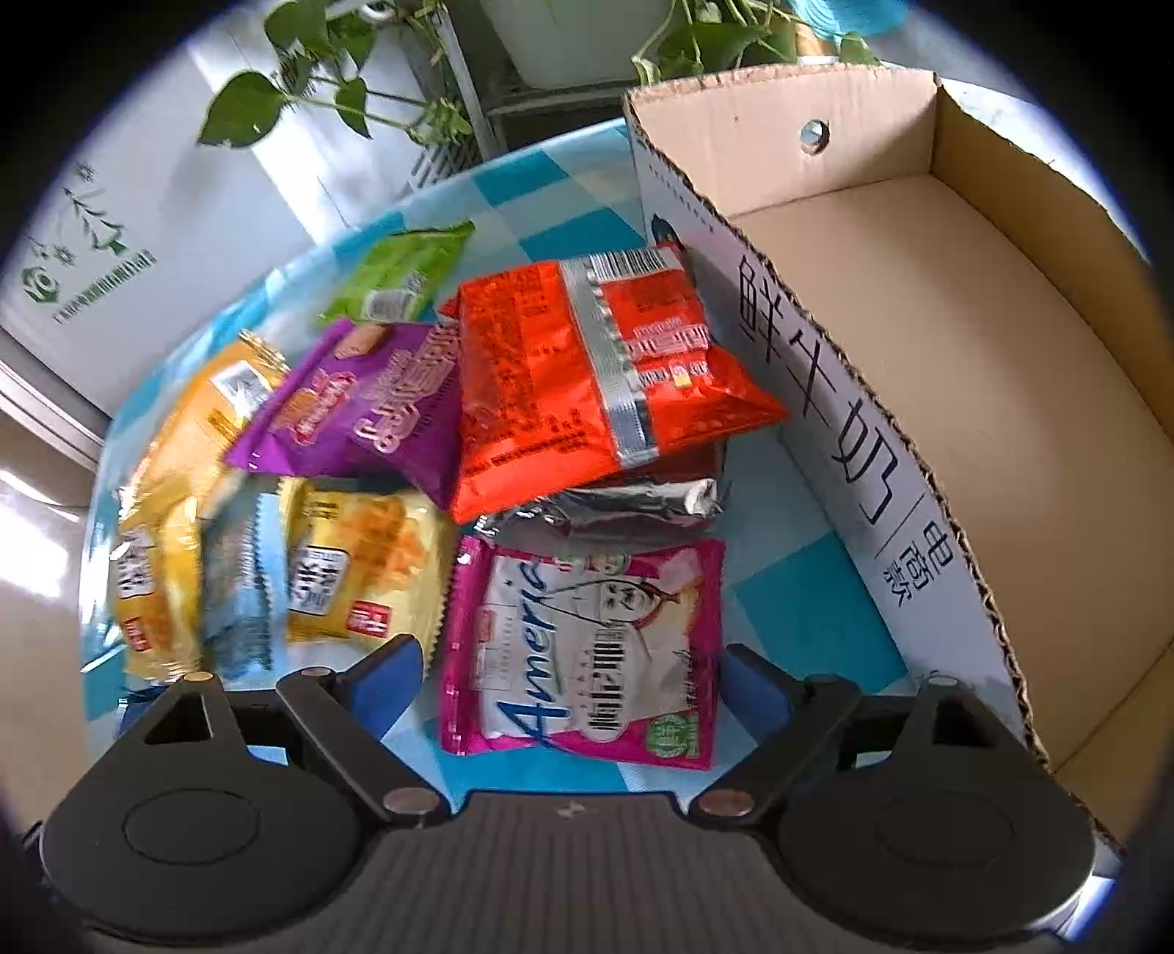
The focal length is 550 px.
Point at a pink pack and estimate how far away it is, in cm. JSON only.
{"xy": [596, 657], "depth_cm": 15.6}
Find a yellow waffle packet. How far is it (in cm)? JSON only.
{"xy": [373, 558], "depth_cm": 18.2}
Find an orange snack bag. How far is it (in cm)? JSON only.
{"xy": [593, 369], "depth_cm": 14.5}
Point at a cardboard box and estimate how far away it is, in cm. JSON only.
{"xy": [955, 329], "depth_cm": 18.2}
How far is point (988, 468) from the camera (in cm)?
15.8
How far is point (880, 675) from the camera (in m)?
0.148
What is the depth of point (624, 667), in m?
0.152
